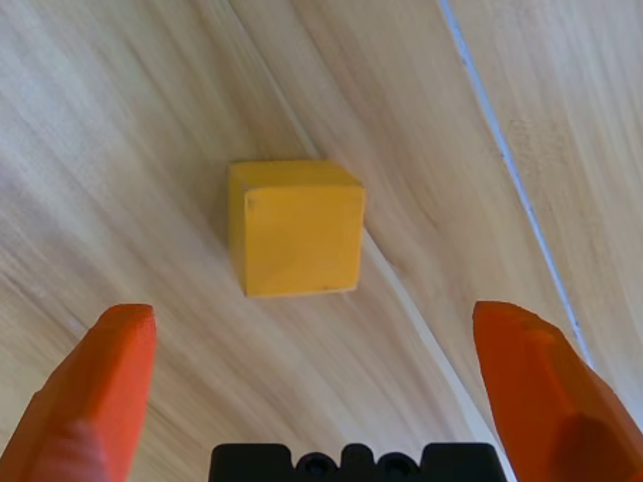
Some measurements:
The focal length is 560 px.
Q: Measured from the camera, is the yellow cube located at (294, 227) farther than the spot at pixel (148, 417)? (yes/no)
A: no
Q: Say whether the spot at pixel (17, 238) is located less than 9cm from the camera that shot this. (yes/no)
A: no
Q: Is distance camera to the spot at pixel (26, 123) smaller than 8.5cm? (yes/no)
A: no
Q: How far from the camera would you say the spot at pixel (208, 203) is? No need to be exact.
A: 21cm
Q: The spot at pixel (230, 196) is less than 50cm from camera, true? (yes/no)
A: yes
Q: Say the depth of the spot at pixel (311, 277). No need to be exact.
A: 19cm
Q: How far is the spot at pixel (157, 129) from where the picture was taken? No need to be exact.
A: 20cm
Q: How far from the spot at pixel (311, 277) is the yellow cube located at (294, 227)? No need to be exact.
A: 2cm
